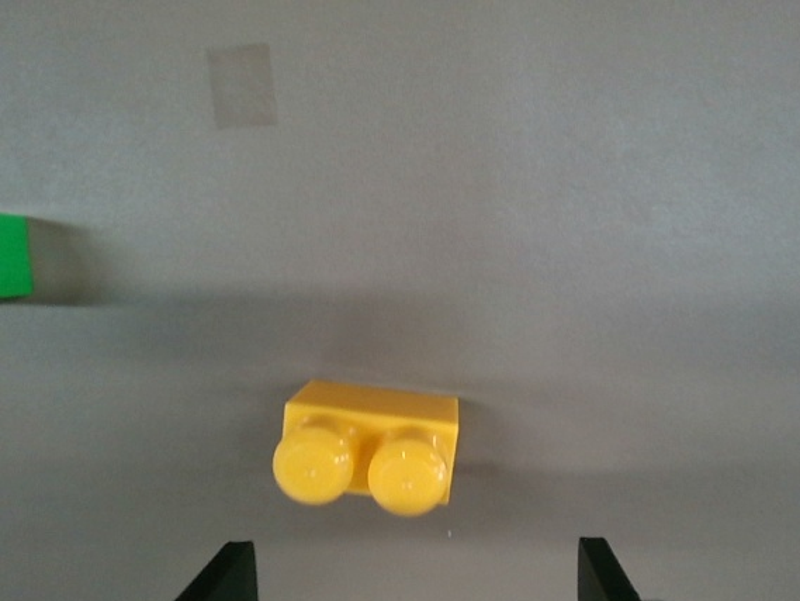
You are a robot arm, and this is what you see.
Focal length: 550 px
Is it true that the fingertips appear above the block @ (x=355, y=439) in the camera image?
no
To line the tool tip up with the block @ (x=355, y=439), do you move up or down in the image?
up
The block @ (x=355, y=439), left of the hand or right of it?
left
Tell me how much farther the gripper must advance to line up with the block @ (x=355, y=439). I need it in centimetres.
3.0
